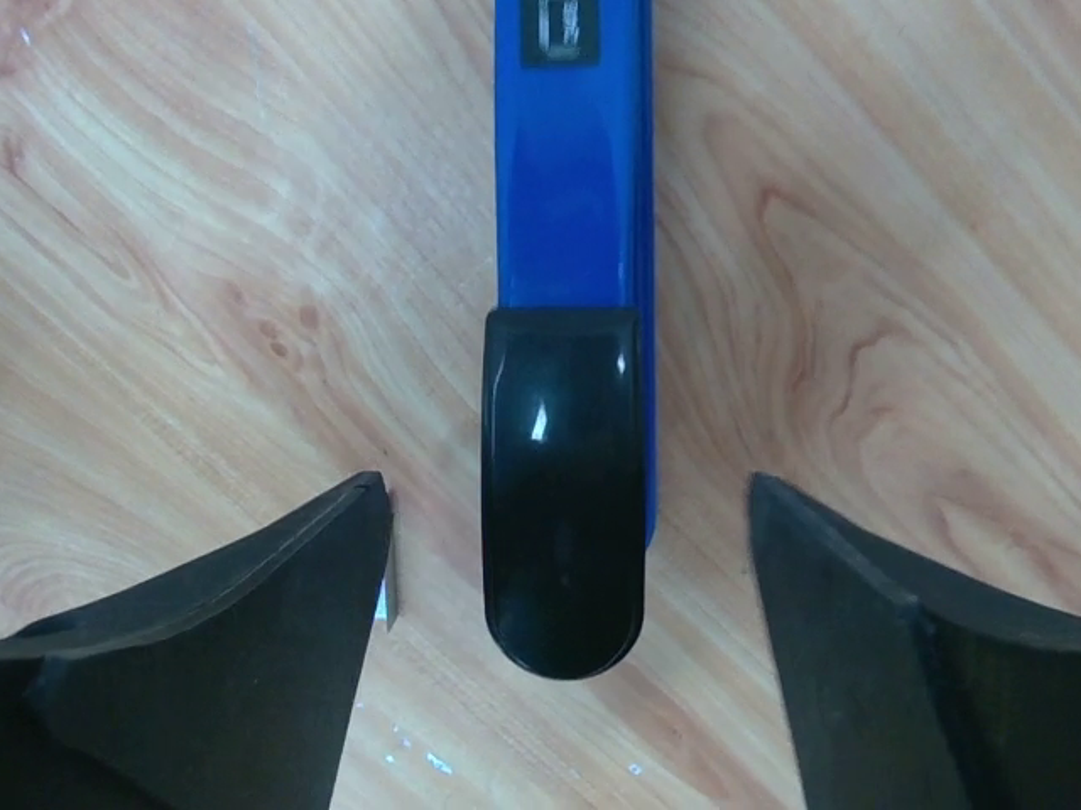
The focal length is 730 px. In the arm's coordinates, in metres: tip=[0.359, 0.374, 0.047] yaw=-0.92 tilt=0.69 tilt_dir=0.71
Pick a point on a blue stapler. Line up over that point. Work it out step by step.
Blue stapler: pixel (570, 336)
Going straight down, the gripper lands at: (567, 485)
Offset right in the image ~ 0.003 m
Offset up in the image ~ 0.033 m
Image right, in the arm's axes = (cos(yaw), sin(yaw)) = (cos(-0.92), sin(-0.92)) = (0.606, -0.796)
Image up, in the arm's axes = (-sin(yaw), cos(yaw)) = (0.796, 0.606)
Move = offset right * image right + offset up * image up = 0.003 * (0.606, -0.796) + 0.033 * (0.796, 0.606) = (0.028, 0.018) m
Target = tip + move = (0.359, 0.374) + (0.028, 0.018) = (0.387, 0.392) m
Length of the move = sqrt(0.028**2 + 0.018**2) = 0.033 m
Lined up already (within 0.02 m)? 0.033 >= 0.02, so no
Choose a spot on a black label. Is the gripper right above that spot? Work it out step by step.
Black label: pixel (570, 49)
Going straight down, the gripper lands at: (567, 485)
Offset right in the image ~ 0.002 m
Offset up in the image ~ 0.079 m
Image right, in the arm's axes = (cos(yaw), sin(yaw)) = (cos(-0.92), sin(-0.92)) = (0.606, -0.796)
Image up, in the arm's axes = (-sin(yaw), cos(yaw)) = (0.796, 0.606)
Move = offset right * image right + offset up * image up = 0.002 * (0.606, -0.796) + 0.079 * (0.796, 0.606) = (0.064, 0.046) m
Target = tip + move = (0.359, 0.374) + (0.064, 0.046) = (0.423, 0.420) m
Length of the move = sqrt(0.064**2 + 0.046**2) = 0.079 m
Lined up (within 0.02 m)? 0.079 >= 0.02, so no
